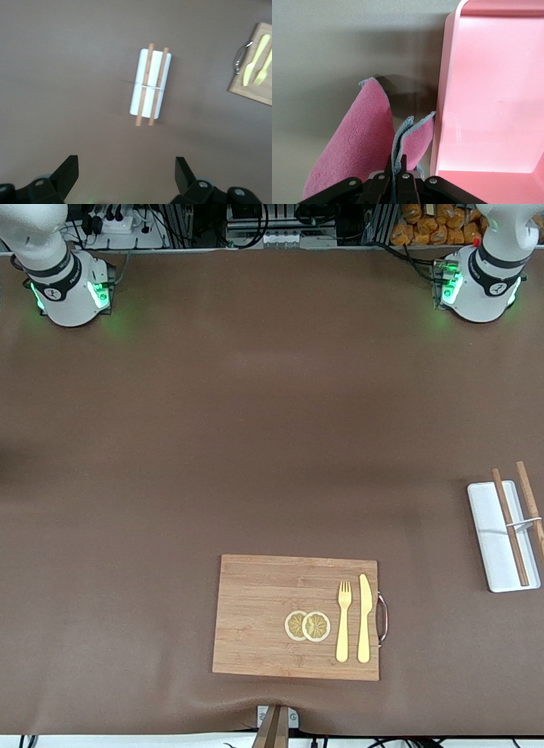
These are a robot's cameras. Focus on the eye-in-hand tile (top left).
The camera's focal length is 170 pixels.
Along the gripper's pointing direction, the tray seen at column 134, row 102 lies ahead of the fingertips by 0.446m.
